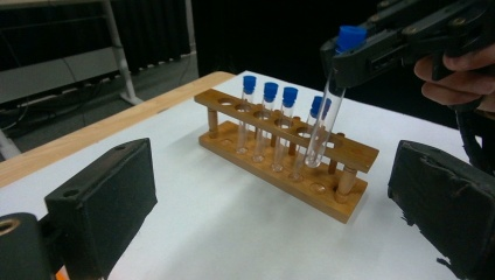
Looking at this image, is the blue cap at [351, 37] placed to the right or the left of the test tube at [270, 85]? right
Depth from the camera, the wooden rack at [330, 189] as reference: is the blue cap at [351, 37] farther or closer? closer
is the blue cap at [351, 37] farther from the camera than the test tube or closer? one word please closer
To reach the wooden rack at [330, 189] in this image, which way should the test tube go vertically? down
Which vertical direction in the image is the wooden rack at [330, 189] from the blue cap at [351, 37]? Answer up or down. down
